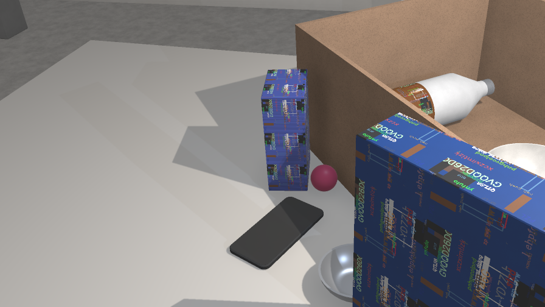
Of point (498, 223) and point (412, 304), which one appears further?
point (412, 304)

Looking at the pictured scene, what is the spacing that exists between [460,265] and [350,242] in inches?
13.00

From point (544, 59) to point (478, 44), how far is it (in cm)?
15.1

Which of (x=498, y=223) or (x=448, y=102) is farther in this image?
(x=448, y=102)

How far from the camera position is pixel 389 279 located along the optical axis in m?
0.558

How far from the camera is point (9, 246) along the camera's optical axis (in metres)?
0.832

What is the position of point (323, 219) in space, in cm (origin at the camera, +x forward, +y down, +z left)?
(83.7, 9.9, -7.6)

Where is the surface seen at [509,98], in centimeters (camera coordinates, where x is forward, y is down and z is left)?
(105.6, -10.4, -44.8)

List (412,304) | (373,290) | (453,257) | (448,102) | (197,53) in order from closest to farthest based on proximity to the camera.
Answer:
1. (453,257)
2. (412,304)
3. (373,290)
4. (448,102)
5. (197,53)

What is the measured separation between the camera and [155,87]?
49.11 inches

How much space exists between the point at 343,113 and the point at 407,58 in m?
0.270

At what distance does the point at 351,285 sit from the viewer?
28.33 inches

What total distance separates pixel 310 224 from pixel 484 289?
14.98 inches

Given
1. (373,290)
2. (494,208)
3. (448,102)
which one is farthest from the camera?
(448,102)

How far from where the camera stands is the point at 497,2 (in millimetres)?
1018

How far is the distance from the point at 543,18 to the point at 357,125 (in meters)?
0.402

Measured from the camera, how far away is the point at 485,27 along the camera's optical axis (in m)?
1.063

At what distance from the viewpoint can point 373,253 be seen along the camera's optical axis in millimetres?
562

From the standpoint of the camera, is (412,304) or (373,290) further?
(373,290)

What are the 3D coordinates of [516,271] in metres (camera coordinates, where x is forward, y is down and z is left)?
(0.422, 0.089, -0.184)

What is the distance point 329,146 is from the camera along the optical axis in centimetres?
91.3

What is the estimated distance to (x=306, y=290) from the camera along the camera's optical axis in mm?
722

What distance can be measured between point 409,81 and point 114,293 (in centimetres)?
65.0
